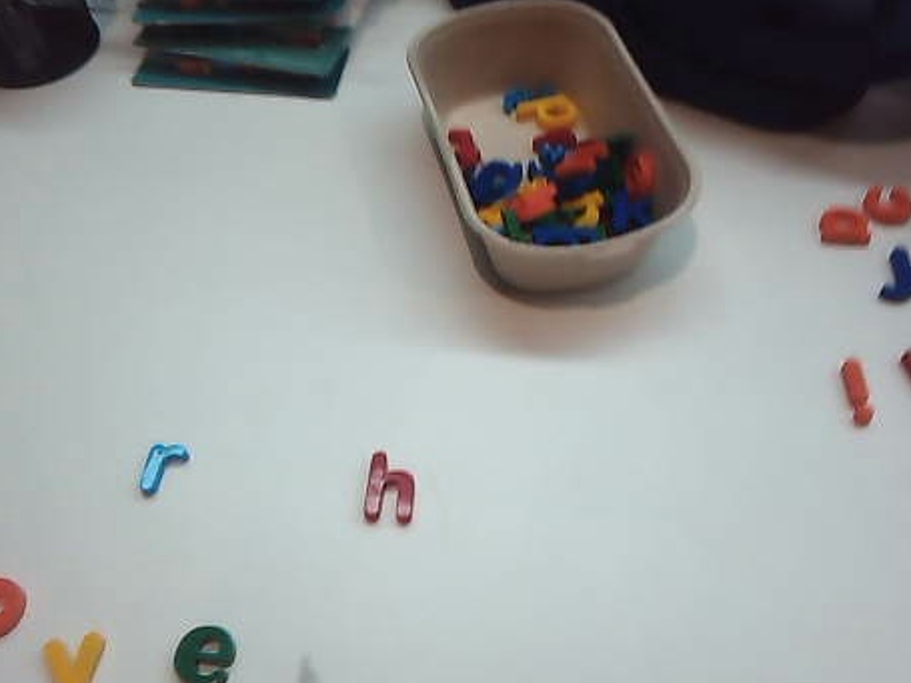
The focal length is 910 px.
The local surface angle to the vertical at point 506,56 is 17 deg.
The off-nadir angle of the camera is 38 deg.
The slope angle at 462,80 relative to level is 77 deg.
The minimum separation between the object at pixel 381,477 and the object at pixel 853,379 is 7.7 inches.
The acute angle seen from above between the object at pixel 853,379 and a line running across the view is 89 deg.
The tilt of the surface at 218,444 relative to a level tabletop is 0 deg.
